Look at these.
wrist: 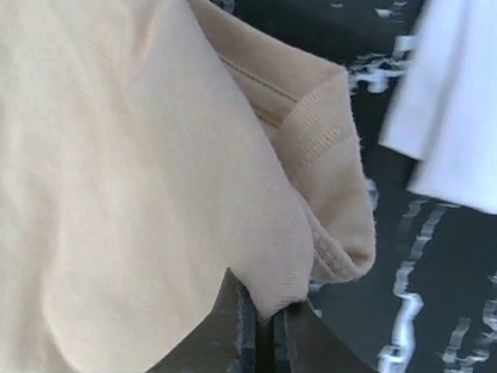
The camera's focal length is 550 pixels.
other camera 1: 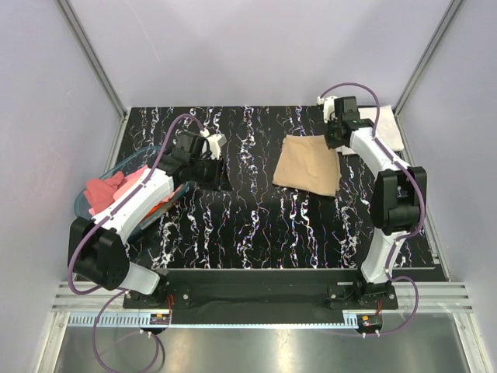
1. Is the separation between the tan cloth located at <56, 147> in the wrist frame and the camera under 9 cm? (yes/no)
No
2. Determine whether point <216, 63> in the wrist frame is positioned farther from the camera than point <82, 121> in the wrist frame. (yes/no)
No
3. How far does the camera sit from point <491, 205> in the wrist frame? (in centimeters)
Approximately 25.8 cm.
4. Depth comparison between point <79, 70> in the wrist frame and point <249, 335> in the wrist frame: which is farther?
The more distant is point <79, 70> in the wrist frame.
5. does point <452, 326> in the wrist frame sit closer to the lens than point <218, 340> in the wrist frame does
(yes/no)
No
